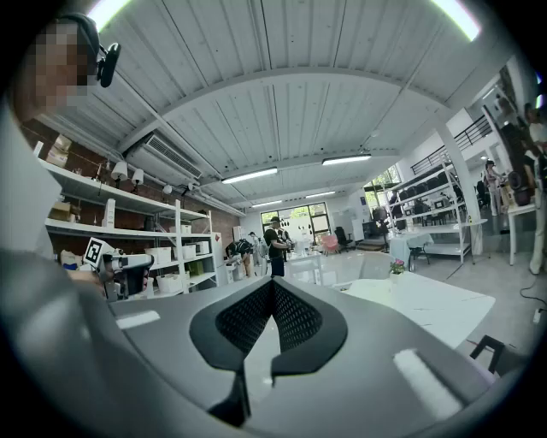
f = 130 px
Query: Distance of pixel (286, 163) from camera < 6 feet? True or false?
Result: false
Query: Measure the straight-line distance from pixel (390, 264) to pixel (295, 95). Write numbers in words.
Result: seven feet
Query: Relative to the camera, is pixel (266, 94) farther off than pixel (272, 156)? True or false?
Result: false
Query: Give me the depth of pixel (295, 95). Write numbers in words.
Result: four feet
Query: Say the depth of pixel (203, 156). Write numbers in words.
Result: eight feet
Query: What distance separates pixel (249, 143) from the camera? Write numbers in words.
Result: seven feet
